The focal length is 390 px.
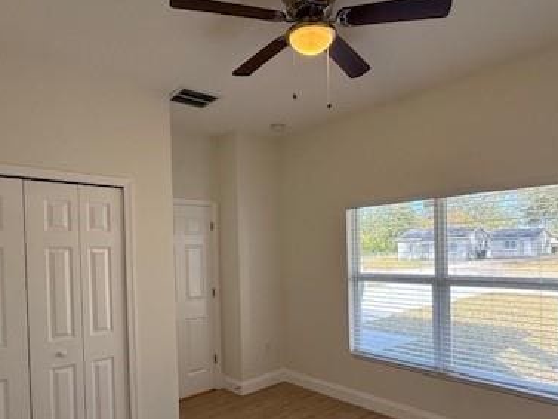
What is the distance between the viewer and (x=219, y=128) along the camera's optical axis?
13.4 feet

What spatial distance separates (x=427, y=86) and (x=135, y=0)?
2.11 meters

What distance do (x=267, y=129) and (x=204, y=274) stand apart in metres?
1.68

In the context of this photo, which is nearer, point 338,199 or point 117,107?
point 117,107

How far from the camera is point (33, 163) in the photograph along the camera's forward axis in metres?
2.51

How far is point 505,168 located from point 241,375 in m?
3.10

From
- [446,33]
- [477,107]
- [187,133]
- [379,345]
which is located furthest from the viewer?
[187,133]

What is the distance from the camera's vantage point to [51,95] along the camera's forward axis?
2648mm

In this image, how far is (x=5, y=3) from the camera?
6.92ft

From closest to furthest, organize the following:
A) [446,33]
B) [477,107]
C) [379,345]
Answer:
[446,33], [477,107], [379,345]

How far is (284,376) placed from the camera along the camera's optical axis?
4.20 metres

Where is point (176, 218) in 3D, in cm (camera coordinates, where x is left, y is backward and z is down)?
(104, -409, 12)

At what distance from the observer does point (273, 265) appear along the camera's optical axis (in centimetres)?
435

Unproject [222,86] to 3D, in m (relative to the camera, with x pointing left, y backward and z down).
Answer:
(0.41, -3.08, -0.90)

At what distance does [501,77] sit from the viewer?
272cm

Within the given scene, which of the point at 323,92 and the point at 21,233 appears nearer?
the point at 21,233

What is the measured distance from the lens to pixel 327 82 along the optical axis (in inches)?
119

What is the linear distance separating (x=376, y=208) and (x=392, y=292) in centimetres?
78

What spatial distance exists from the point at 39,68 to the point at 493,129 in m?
3.01

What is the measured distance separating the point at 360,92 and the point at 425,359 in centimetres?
224

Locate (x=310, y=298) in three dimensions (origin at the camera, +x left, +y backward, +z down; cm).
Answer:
(-35, -404, 97)

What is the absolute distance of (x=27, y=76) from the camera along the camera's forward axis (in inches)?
101

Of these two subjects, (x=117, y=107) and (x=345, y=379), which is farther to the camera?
(x=345, y=379)
